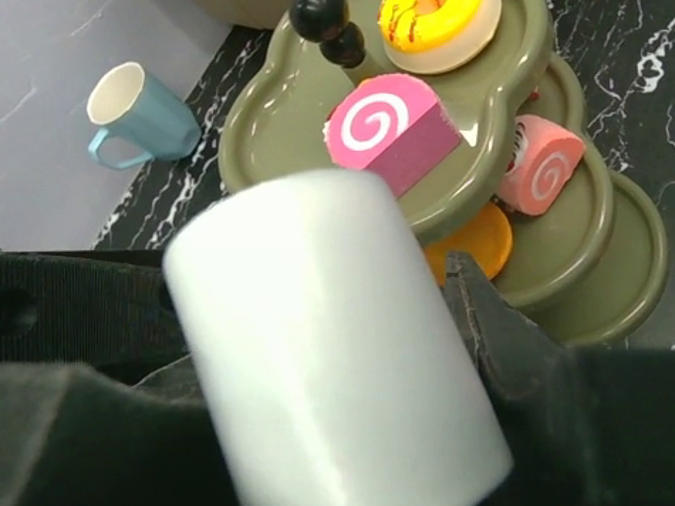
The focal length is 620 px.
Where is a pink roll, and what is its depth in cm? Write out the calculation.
Position in the image: (392, 135)
Opposite edges: (352, 92), (426, 173)
Size in pixels = sqrt((426 - 352)**2 + (173 - 92)**2) = 110 px
Physical size ~ 5.5 cm
Depth = focal length * physical size / size in pixels = 620 * 5.5 / 110 = 31.0 cm
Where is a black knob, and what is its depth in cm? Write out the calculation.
Position in the image: (317, 13)
Opposite edges: (304, 37), (349, 17)
Size in pixels = sqrt((349 - 304)**2 + (37 - 17)**2) = 49 px
Physical size ~ 2.4 cm
Depth = focal length * physical size / size in pixels = 620 * 2.4 / 49 = 30.4 cm
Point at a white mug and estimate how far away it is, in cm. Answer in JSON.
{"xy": [360, 434], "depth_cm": 7.1}
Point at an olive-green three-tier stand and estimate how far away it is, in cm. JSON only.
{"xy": [581, 277], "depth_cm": 37.1}
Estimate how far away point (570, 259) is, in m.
0.37
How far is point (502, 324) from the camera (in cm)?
9.6
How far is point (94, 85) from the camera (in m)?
0.76
